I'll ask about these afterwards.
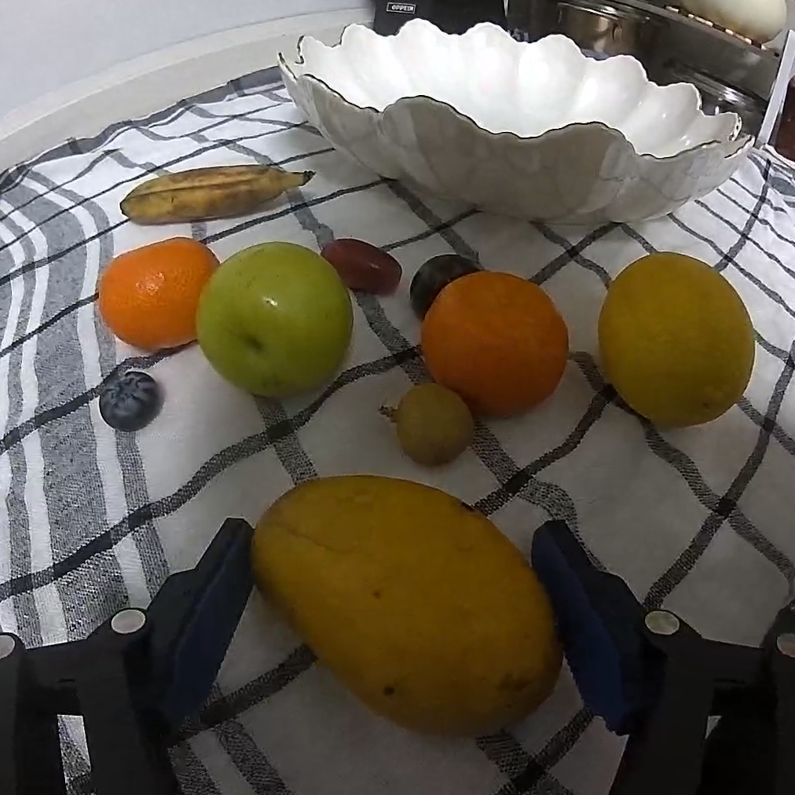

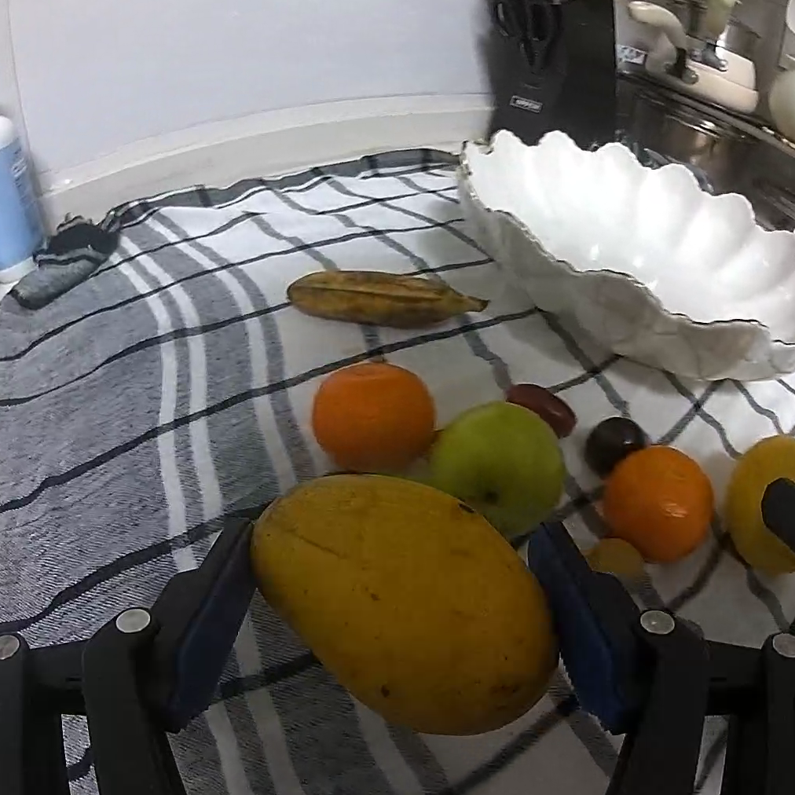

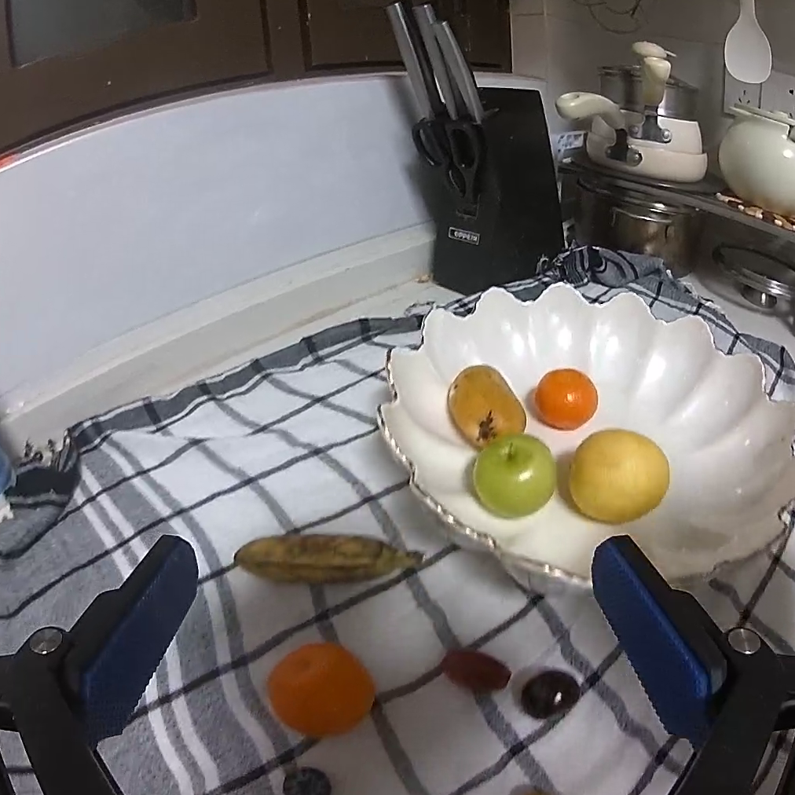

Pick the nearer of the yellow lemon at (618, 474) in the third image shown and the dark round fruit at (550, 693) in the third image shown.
dark round fruit
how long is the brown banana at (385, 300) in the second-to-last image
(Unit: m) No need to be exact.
0.11
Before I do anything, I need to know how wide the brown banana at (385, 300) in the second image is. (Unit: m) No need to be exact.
0.03
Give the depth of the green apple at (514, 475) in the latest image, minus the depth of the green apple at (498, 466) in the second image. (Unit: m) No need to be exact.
0.11
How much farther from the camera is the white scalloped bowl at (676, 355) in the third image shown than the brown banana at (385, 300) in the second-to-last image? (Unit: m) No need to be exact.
0.10
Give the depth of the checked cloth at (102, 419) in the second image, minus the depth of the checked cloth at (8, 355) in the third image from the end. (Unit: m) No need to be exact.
0.03
